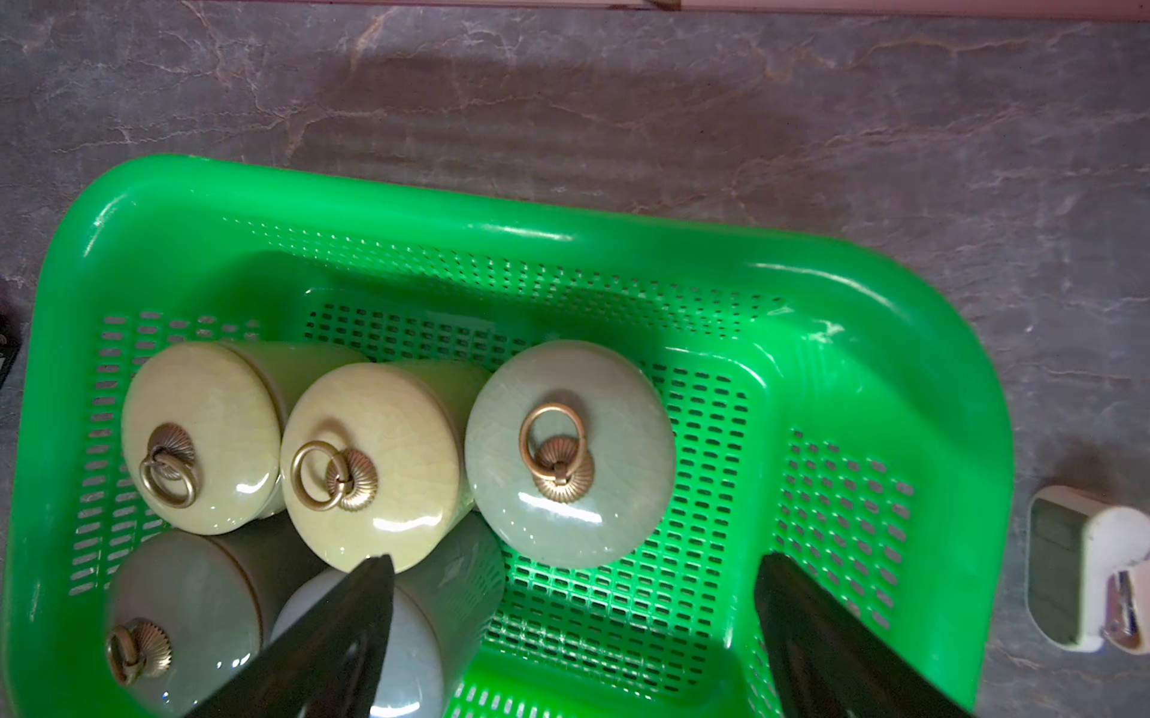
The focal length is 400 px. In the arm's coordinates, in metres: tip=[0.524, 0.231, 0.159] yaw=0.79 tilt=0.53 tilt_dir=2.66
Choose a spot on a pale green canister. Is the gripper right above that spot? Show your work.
Pale green canister: at (570, 454)
Where the gripper would land: (593, 511)
Offset right in the image: about -0.008 m
Offset up in the image: about 0.019 m
Image right, in the arm's axes = (cos(yaw), sin(yaw)) = (cos(0.79), sin(0.79)) = (0.704, 0.710)
Image up, in the arm's axes = (-sin(yaw), cos(yaw)) = (-0.710, 0.704)
Move = offset right * image right + offset up * image up = -0.008 * (0.704, 0.710) + 0.019 * (-0.710, 0.704) = (-0.019, 0.008) m
Target = tip + move = (0.524, 0.231) + (-0.019, 0.008) = (0.505, 0.239) m
Distance to move = sqrt((-0.019)^2 + 0.008^2) = 0.021 m
Lined up (within 0.02 m)? 0.021 >= 0.02, so no
